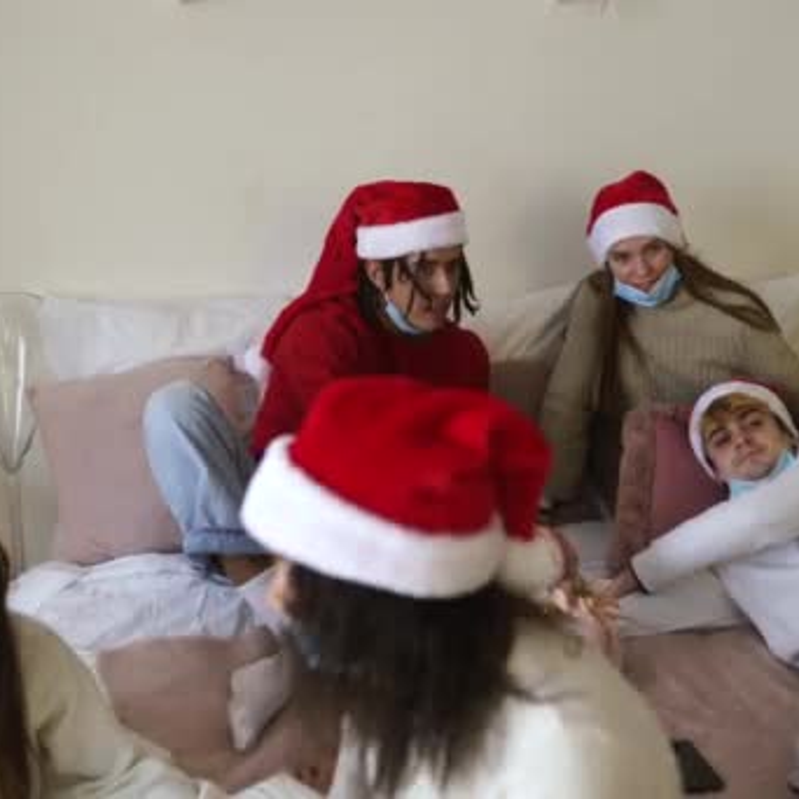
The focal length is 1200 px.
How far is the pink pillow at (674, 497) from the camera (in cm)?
217.2
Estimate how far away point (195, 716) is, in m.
1.782
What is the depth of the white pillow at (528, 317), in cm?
252.1
